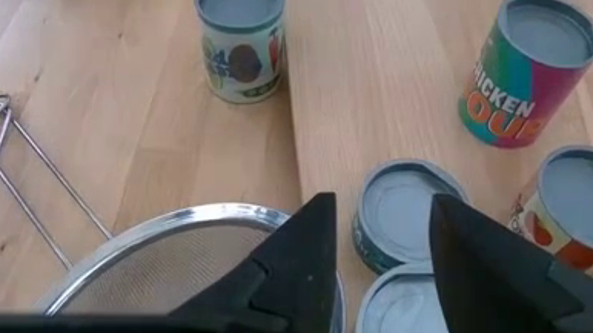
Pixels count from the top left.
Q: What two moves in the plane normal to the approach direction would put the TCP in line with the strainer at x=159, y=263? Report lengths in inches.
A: 4.7 in to the left and 4.7 in down
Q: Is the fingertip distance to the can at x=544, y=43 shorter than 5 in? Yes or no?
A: No
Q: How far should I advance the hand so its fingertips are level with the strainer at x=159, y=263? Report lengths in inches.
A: 6.4 in
